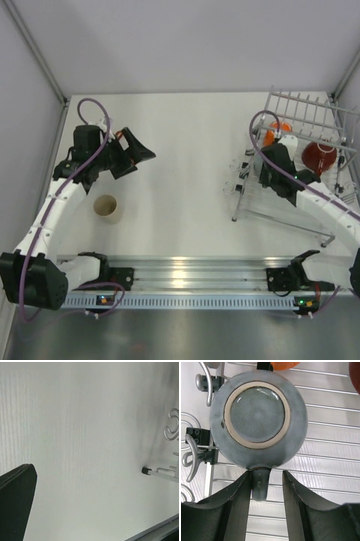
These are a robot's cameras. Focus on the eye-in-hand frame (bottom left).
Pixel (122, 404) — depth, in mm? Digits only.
425
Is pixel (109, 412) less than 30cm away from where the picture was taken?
Nope.
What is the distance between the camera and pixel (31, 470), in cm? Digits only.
15.1
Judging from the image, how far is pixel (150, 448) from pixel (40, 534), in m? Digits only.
0.231
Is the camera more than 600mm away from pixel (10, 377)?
Nope.
